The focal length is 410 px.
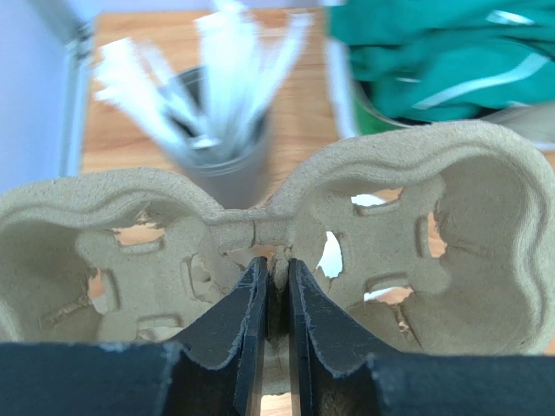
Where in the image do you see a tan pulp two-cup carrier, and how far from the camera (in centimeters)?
(461, 204), 16.3 centimeters

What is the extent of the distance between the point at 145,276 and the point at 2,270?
55 millimetres

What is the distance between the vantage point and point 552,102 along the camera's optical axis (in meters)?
0.395

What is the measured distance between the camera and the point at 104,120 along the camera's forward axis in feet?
1.792

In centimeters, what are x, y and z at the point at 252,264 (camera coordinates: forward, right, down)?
(13.3, -0.8, 1.8)

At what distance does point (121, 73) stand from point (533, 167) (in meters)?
0.282

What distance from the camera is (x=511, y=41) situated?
383 millimetres

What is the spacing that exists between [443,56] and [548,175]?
0.290 m

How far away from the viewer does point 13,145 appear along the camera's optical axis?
1.632 feet

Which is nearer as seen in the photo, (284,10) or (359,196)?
(359,196)

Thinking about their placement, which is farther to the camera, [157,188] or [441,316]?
[441,316]

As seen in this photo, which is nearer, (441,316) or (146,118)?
(441,316)

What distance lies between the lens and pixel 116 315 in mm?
188

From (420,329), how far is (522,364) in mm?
152

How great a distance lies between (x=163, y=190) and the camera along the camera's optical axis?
13.5 centimetres

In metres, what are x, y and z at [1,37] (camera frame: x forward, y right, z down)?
(0.479, -0.319, -0.197)

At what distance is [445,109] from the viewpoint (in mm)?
407

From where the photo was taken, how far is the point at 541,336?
0.478 feet
